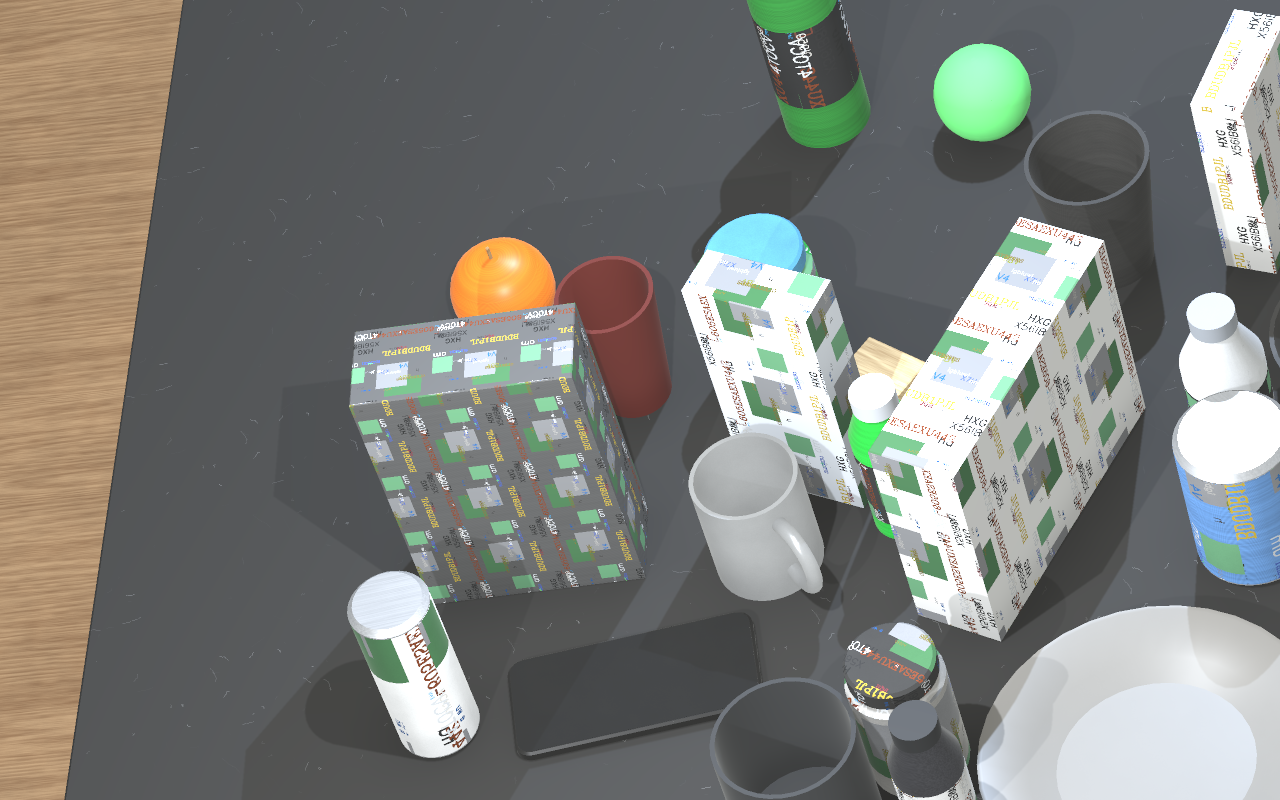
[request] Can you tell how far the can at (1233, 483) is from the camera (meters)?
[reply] About 3.37 metres from the camera.
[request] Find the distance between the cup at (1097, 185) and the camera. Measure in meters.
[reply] That's 3.64 metres.
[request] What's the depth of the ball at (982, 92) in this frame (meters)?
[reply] About 3.69 metres from the camera.
